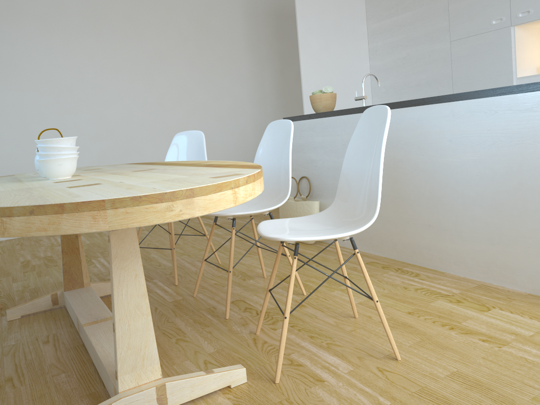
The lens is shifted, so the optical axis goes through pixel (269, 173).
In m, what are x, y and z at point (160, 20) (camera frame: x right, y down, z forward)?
(-1.29, -1.79, 5.47)

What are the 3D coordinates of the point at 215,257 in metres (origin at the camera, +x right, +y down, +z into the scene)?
(-0.39, 0.59, 3.30)

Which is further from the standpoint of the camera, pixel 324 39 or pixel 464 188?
pixel 324 39

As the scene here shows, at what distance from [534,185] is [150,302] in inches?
76.7

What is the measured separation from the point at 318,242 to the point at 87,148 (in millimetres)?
2973

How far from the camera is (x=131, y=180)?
55.4 inches

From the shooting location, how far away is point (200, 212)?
1039mm

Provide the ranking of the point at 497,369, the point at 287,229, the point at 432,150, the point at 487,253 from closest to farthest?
the point at 497,369, the point at 287,229, the point at 487,253, the point at 432,150

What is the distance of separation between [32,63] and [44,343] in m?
3.63

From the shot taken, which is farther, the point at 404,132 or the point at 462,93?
the point at 404,132

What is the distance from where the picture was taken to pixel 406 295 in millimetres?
2244

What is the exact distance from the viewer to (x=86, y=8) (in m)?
5.06

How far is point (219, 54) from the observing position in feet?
19.3

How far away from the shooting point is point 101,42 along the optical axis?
203 inches

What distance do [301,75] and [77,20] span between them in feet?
8.12

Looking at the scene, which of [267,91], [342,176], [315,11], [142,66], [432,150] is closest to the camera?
[342,176]

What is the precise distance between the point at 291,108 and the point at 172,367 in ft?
16.5

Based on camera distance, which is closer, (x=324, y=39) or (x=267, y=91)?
(x=324, y=39)

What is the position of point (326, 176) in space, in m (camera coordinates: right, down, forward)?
(0.41, 0.02, 3.34)

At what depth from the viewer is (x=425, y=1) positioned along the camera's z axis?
4.60 meters

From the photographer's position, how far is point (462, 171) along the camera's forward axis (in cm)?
237

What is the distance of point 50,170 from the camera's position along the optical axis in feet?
5.71

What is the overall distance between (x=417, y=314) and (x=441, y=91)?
3.09 meters
